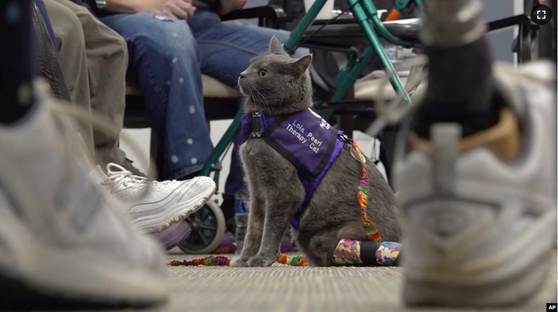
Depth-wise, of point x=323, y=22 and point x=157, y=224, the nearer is point x=157, y=224.
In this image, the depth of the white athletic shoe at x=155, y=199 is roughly 2.17 metres.
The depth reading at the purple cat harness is 2.15 metres.
